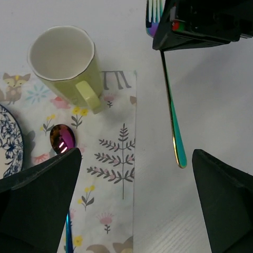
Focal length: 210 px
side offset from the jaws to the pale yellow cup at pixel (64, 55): Left: 10.7 cm.
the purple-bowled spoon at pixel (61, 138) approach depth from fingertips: 10.5 cm.
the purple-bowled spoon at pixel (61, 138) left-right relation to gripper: Left.
